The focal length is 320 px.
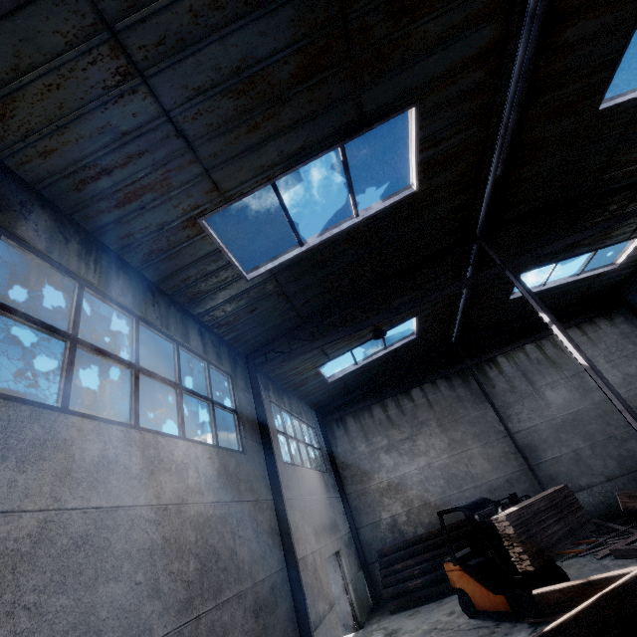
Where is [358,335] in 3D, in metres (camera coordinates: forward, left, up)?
(11.86, -1.50, -0.65)

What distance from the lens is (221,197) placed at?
562 cm

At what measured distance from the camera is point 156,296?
20.8 ft

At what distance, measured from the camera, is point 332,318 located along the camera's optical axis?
9.69m

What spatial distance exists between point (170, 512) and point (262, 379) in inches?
241

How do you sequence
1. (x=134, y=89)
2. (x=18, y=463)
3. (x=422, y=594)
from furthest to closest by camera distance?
(x=422, y=594) → (x=134, y=89) → (x=18, y=463)

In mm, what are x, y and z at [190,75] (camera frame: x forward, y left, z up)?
(4164, 1672, 3182)

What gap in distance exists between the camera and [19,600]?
255 centimetres

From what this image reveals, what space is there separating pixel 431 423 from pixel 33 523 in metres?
14.9

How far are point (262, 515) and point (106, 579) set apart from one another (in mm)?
4069

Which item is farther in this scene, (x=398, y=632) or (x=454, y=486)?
(x=454, y=486)

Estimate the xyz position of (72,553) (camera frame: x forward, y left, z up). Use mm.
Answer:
(3055, 2363, -2258)

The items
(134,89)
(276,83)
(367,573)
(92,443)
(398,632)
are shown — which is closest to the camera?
(92,443)

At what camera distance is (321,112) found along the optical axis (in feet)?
17.0

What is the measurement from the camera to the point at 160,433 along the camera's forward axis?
4980 mm

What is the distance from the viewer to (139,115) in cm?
429

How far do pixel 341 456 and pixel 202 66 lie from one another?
601 inches

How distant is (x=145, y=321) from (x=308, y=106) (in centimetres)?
458

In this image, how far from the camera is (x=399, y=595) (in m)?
10.7

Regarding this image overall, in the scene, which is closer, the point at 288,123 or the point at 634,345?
the point at 288,123

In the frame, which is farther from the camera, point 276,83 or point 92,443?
point 276,83

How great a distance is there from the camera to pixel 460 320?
14.1 meters

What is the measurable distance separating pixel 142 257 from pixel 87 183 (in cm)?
152
